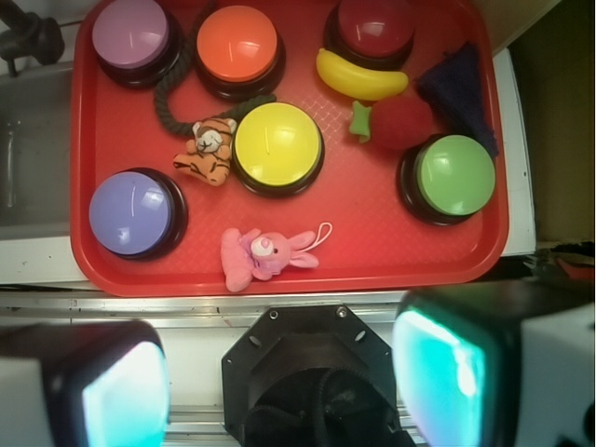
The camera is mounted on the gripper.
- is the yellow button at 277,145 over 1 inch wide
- yes
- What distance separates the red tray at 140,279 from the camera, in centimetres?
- 28.4 centimetres
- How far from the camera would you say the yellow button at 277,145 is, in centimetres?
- 26.0 centimetres
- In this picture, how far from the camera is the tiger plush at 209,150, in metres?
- 0.263 metres
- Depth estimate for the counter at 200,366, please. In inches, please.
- 11.1 inches
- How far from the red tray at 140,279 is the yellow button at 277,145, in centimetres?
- 17.6 centimetres
